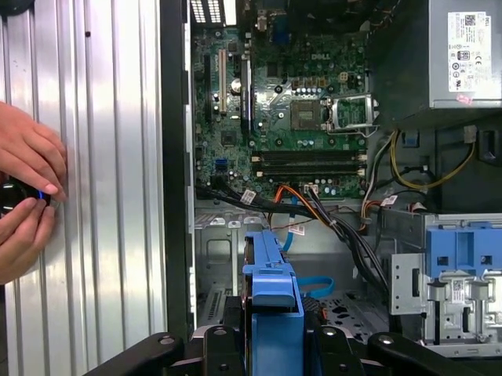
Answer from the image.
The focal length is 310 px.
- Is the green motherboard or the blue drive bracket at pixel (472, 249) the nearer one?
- The blue drive bracket
